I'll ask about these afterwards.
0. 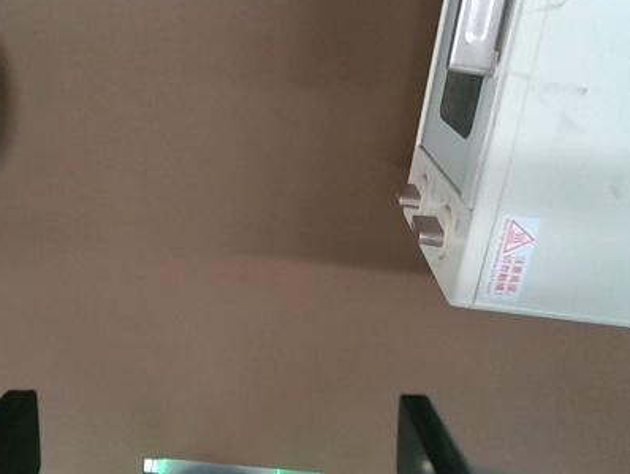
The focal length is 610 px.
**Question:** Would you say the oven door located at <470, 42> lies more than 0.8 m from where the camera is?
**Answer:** no

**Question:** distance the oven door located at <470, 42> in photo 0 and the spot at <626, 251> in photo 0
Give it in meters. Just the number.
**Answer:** 0.158

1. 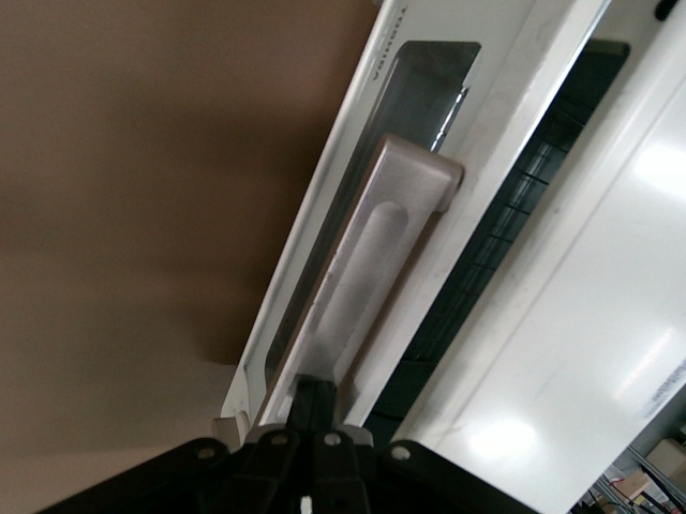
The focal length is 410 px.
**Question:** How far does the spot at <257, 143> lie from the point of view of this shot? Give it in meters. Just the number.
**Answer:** 0.279

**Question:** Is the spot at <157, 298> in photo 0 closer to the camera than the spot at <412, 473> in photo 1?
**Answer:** no

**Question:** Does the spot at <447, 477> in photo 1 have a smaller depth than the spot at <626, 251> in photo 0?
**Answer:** yes

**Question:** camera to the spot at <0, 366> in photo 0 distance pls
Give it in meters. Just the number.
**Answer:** 0.625

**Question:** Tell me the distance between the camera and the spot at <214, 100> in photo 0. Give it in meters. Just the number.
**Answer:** 0.531

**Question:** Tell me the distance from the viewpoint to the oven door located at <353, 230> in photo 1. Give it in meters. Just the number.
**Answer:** 0.128

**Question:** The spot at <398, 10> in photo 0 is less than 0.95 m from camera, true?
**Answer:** yes

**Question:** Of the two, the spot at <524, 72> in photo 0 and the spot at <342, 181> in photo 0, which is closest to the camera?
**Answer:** spot at <524, 72> in photo 0

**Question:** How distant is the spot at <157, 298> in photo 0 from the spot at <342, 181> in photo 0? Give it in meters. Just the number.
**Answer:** 0.217

